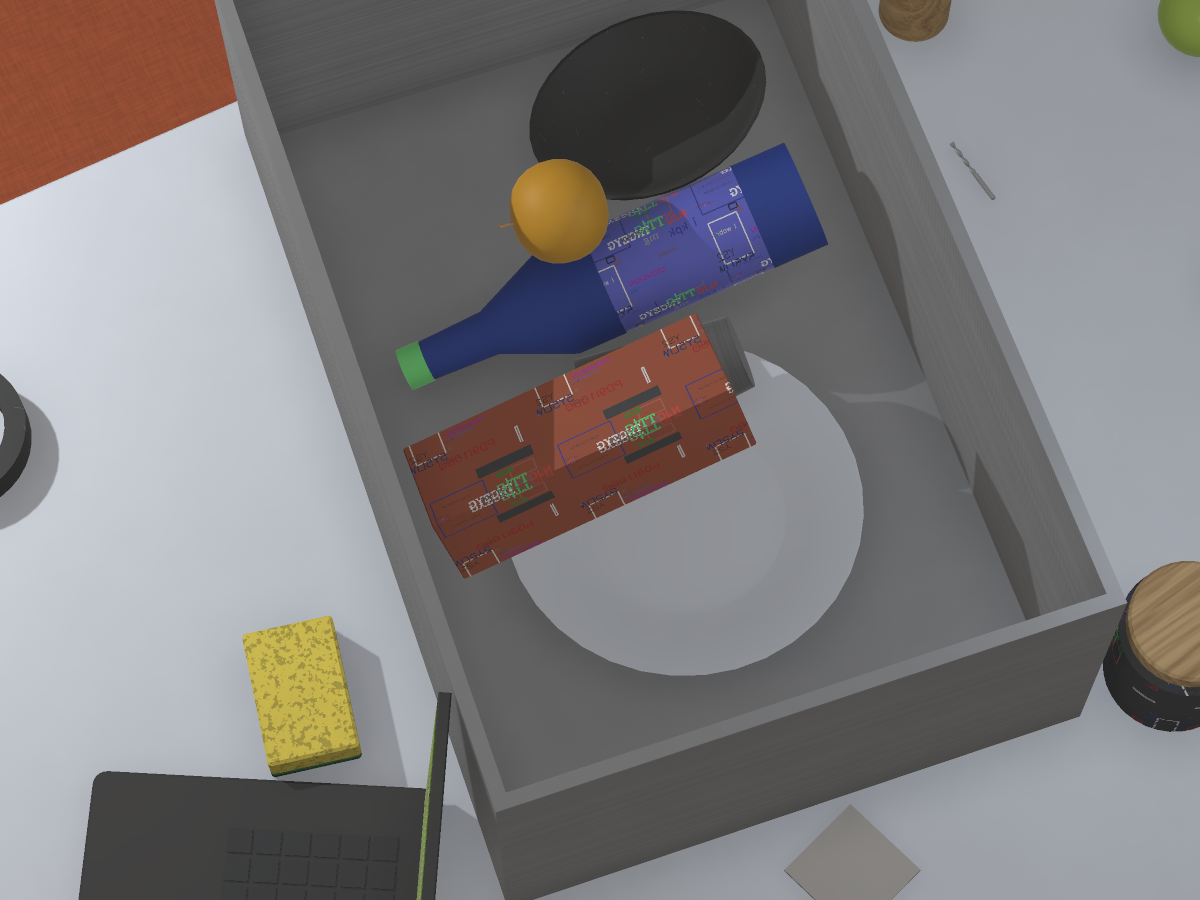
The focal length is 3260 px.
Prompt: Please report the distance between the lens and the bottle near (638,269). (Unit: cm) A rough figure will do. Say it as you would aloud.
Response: Two hundred nineteen centimetres

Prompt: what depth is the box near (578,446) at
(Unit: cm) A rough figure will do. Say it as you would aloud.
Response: Two hundred eight centimetres

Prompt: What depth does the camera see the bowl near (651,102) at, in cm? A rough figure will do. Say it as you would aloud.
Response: Two hundred thirty-one centimetres

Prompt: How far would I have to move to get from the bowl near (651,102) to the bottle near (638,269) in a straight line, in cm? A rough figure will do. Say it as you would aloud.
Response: Seventeen centimetres

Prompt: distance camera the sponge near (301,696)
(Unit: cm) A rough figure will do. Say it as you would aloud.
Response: Two hundred fourteen centimetres

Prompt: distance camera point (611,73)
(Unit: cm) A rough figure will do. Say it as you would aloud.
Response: Two hundred thirty-two centimetres

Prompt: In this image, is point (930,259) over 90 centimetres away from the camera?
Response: Yes

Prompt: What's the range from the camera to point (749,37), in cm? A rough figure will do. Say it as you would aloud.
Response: Two hundred twenty-seven centimetres

